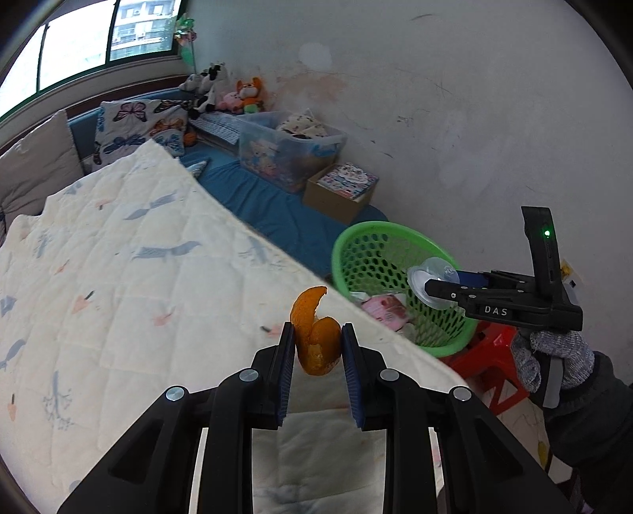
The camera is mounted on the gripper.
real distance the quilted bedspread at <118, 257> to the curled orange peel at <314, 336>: 265 millimetres
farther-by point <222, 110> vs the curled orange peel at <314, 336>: 1011 millimetres
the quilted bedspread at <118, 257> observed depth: 222 millimetres
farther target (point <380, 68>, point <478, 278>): point <380, 68>
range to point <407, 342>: 238 millimetres
